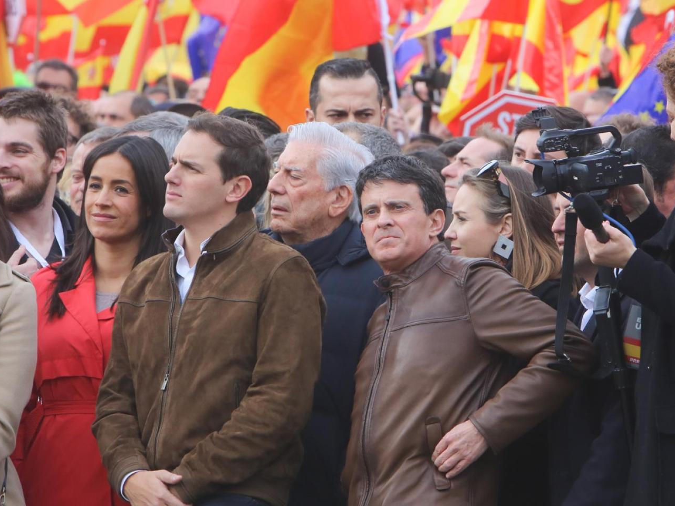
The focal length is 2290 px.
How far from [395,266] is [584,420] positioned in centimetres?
99

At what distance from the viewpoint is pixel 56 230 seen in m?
11.5

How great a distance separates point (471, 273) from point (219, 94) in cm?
895

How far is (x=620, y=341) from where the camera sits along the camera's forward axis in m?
7.50

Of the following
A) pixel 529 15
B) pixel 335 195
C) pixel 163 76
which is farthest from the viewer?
pixel 163 76

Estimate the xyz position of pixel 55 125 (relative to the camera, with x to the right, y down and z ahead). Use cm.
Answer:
(-144, -65, 1165)

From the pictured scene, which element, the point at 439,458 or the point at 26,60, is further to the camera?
the point at 26,60

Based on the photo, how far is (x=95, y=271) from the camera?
9659 mm

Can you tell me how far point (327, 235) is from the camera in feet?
31.6

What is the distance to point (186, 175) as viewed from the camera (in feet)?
28.4

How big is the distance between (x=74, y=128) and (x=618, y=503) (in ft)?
29.7

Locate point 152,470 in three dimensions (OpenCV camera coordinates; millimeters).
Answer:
(-643, 757, 7958)

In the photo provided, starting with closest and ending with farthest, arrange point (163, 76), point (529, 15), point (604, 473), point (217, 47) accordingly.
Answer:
1. point (604, 473)
2. point (529, 15)
3. point (217, 47)
4. point (163, 76)

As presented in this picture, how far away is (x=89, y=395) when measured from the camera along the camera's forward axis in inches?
358

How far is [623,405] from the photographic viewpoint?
7.38 meters

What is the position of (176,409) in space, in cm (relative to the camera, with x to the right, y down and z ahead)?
(-56, 54, 792)

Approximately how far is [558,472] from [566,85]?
36.4 ft

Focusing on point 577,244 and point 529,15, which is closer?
point 577,244

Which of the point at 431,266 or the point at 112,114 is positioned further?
the point at 112,114

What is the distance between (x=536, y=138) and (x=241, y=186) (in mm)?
3320

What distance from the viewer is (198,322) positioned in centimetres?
804

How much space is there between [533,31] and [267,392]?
10.5 m

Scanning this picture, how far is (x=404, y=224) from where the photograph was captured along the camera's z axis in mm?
8376
